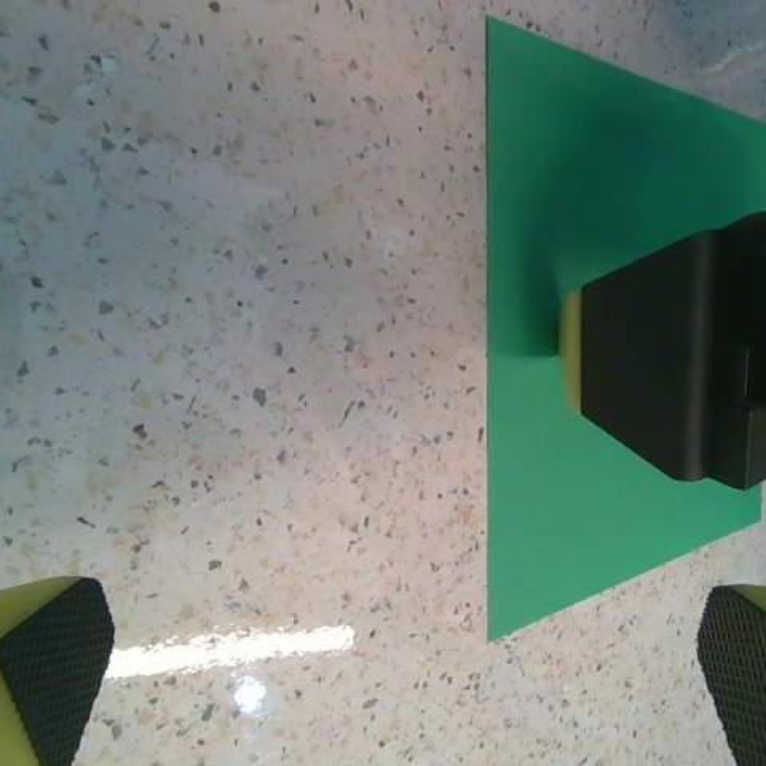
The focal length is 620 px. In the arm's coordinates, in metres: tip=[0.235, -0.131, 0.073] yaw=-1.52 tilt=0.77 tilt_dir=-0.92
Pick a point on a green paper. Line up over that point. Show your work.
Green paper: at (610, 163)
Going straight down, the gripper lands at: (233, 514)
Error right in the picture ~ 0.139 m
Error up in the picture ~ 0.103 m
Picture right, in the arm's axes = (cos(yaw), sin(yaw)) = (cos(-1.52), sin(-1.52)) = (0.051, -0.999)
Picture up, in the arm's axes = (-sin(yaw), cos(yaw)) = (0.999, 0.051)
Move = error right * picture right + error up * picture up = 0.139 * (0.051, -0.999) + 0.103 * (0.999, 0.051) = (0.110, -0.134) m
Target = tip + move = (0.235, -0.131) + (0.110, -0.134) = (0.345, -0.265) m
Length of the move = sqrt(0.110**2 + (-0.134)**2) = 0.173 m
Already lined up (within 0.02 m)? 0.173 >= 0.02, so no
